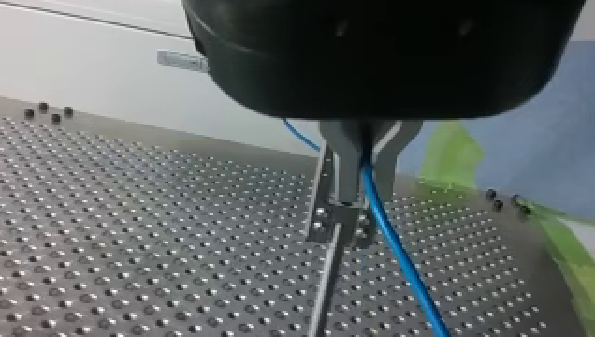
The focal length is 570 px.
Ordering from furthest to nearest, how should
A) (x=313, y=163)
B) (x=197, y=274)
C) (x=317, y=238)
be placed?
1. (x=313, y=163)
2. (x=197, y=274)
3. (x=317, y=238)

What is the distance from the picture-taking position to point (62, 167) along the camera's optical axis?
0.534 m

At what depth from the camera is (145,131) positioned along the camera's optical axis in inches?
25.86

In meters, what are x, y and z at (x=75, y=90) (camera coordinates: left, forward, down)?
(0.438, 1.146, -0.154)

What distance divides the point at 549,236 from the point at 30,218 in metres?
0.479

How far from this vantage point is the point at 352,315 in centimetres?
38.9

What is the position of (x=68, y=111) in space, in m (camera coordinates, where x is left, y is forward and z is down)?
(0.263, 0.666, -0.066)

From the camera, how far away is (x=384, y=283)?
43.4cm

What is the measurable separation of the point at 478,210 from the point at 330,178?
40.3 centimetres

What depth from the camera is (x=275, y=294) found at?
15.64 inches

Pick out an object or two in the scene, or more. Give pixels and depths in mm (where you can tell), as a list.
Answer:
- thin blue cable (403, 259)
- clip (335, 218): 255 mm

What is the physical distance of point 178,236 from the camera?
0.450 m

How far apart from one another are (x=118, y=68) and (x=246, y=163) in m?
0.618

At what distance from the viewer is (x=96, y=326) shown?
1.109 feet

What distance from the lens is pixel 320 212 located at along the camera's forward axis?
0.828 ft

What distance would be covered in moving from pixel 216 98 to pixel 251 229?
2.229 ft

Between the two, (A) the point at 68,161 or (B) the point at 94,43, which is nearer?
(A) the point at 68,161

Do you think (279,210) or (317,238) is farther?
(279,210)
